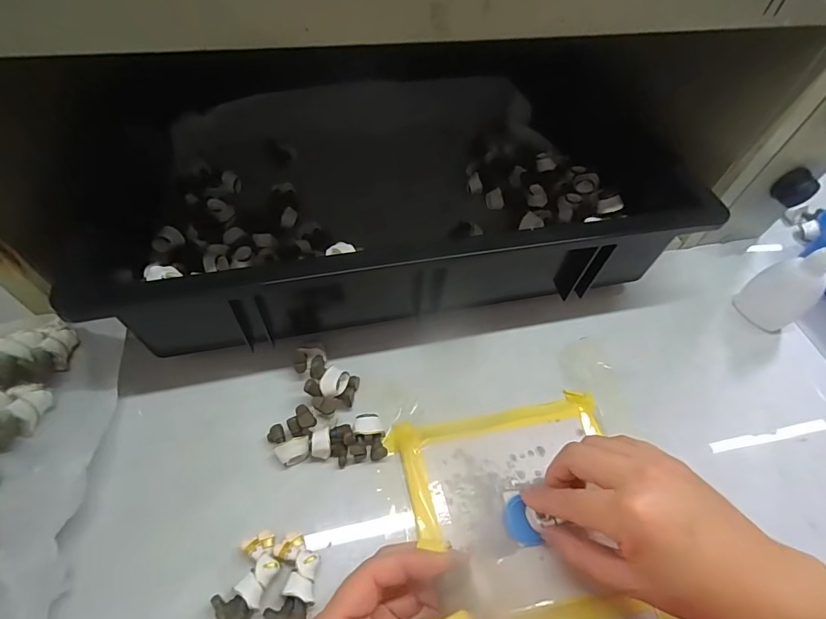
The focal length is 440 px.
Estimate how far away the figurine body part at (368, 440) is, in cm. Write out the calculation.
Endpoints: (372, 413), (372, 461)
Real size ≈ 3.4 cm
Size in pixels = 461 - 413 = 48 px
Distance = focal length * real size / size in pixels = 440 * 3.4 / 48 = 31.2 cm
